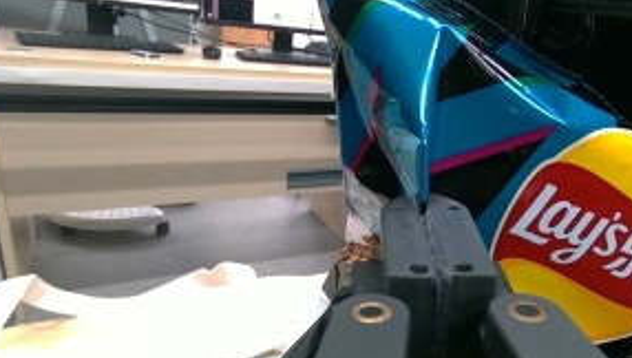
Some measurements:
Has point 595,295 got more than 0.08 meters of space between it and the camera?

yes

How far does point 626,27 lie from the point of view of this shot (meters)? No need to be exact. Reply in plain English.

The distance between the lens and point 626,27 is 1.23 meters.

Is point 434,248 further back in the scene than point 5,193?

no

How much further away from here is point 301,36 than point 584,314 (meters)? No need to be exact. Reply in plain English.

Point 301,36 is more remote from the camera than point 584,314 by 1.77 meters.

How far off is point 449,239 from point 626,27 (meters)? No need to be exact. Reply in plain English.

In the real scene, point 626,27 and point 449,239 are separated by 1.47 meters, point to point.

